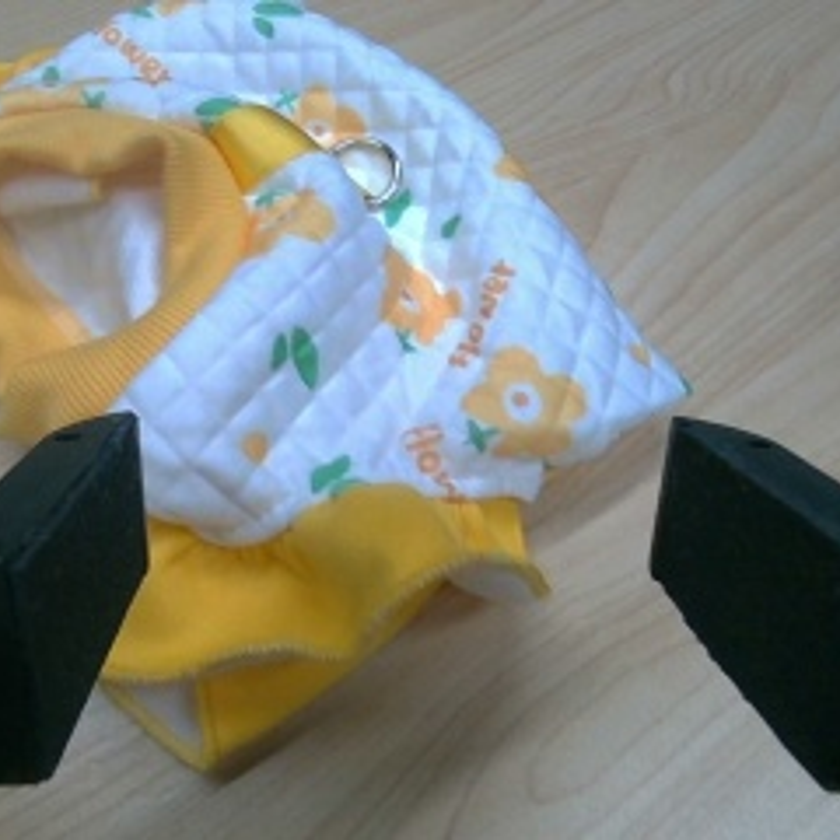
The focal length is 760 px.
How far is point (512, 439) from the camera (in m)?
0.167
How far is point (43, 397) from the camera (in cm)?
16.2
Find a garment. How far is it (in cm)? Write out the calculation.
Location: (369, 351)
Endpoints: (18, 437), (516, 172)
Apparent size = sqrt((516 - 18)^2 + (437 - 172)^2) = 564 px
Physical size: about 14.0 cm
Distance from the camera = focal length * physical size / apparent size = 760 * 14.0 / 564 = 18.9 cm
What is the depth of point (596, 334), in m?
0.182
